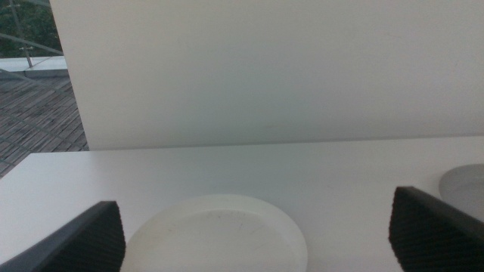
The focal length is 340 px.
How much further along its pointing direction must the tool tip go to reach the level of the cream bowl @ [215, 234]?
21.8 cm more.
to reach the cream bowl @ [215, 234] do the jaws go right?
no
